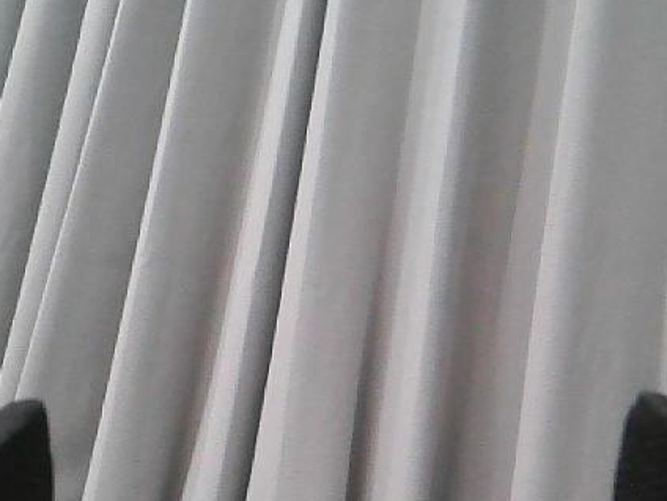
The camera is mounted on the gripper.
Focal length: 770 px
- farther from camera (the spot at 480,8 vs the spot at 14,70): The spot at 14,70.
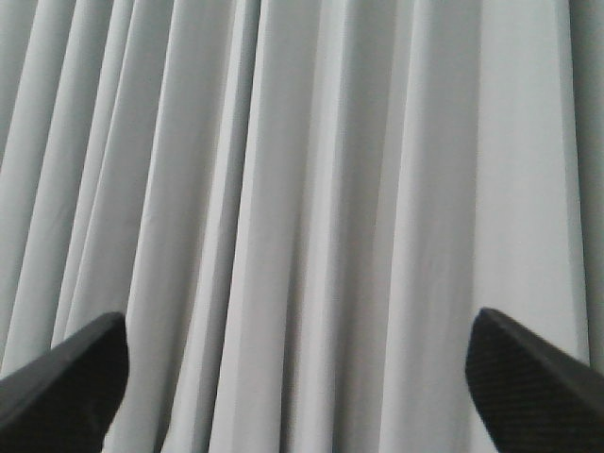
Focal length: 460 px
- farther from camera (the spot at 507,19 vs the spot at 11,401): The spot at 507,19.
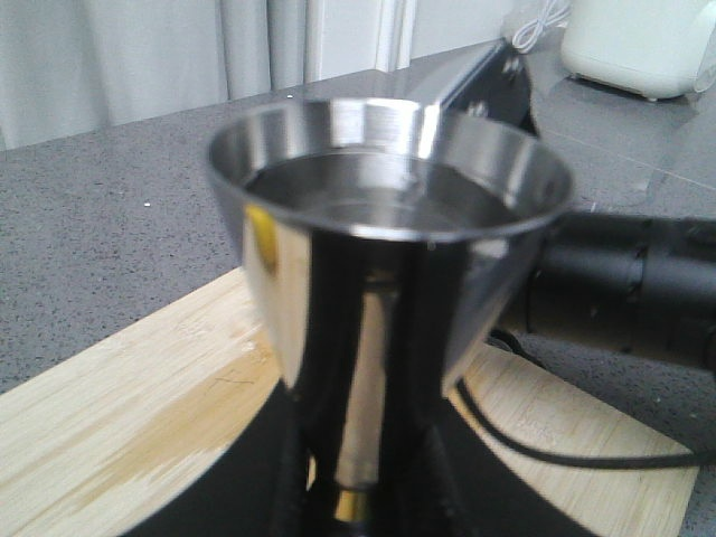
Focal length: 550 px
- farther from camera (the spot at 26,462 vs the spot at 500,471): The spot at 26,462.
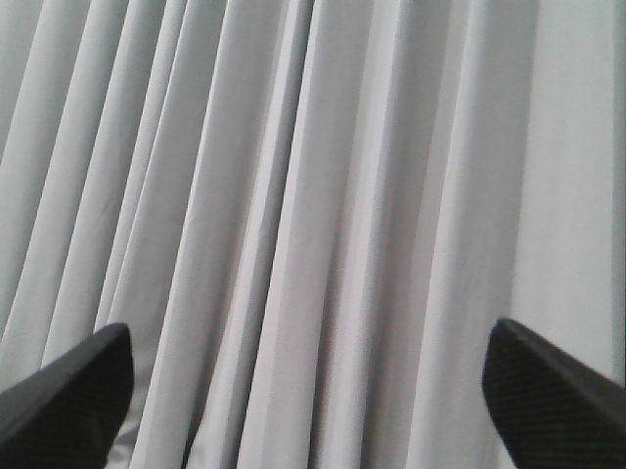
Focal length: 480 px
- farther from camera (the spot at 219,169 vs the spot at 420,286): The spot at 219,169.
